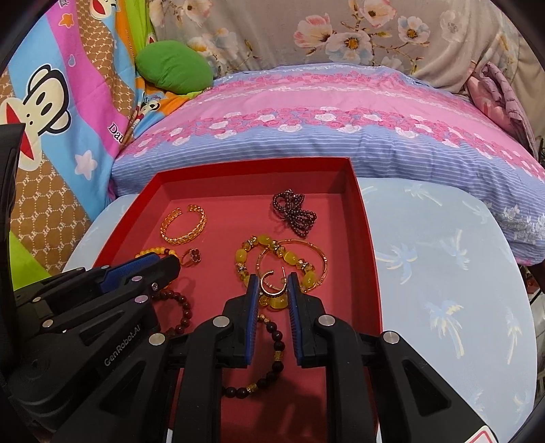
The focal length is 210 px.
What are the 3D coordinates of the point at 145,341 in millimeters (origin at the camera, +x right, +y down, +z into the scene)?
(-49, 42, 61)

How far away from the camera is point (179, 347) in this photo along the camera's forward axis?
0.068 m

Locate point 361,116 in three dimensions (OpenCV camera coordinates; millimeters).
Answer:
(155, -200, 312)

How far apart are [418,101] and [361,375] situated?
0.687 m

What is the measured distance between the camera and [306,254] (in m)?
0.186

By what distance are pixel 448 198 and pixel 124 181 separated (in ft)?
1.863

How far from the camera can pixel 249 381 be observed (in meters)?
0.119

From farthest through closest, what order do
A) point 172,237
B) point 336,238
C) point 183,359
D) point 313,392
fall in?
point 172,237 > point 336,238 > point 313,392 > point 183,359

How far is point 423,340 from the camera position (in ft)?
0.373

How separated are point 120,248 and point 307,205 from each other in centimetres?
21.4

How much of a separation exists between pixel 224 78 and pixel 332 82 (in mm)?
528

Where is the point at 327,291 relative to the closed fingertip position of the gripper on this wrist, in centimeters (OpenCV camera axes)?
(4.2, 1.3, 3.0)

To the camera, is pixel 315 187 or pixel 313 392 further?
pixel 315 187

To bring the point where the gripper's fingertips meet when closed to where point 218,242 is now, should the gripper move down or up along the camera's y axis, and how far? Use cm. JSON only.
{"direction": "up", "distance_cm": 2.3}

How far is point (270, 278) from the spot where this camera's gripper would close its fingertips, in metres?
0.047

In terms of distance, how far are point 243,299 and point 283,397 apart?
8.2cm

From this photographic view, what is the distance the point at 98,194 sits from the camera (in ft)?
1.037

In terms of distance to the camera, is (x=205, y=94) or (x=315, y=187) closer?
(x=315, y=187)

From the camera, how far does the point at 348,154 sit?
264 mm

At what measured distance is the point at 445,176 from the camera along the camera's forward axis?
0.235 m

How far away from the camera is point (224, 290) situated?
17.4cm

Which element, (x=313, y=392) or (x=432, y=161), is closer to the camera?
(x=313, y=392)

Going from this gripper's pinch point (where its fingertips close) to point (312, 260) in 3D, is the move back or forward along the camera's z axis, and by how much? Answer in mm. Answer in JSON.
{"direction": "forward", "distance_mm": 52}

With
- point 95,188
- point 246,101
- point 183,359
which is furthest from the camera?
point 246,101

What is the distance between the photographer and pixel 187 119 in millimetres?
426

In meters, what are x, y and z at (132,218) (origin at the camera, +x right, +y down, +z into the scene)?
(-0.163, -0.013, 0.205)

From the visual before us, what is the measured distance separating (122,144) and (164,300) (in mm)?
430
